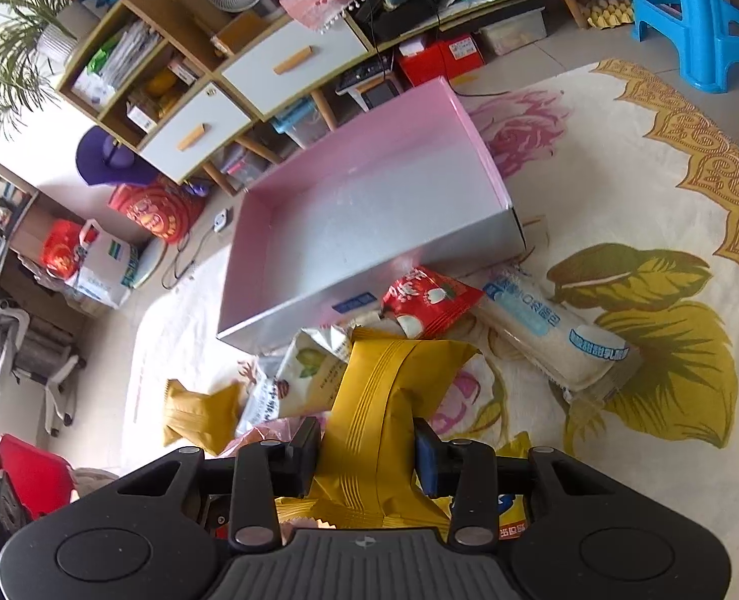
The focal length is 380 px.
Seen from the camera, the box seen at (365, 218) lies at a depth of 13.1 inches.
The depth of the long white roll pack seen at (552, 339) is 7.1 inches.
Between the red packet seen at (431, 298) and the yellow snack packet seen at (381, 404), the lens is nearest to the yellow snack packet.
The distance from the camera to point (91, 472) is 17.8 inches.
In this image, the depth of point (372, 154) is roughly 14.7 inches.
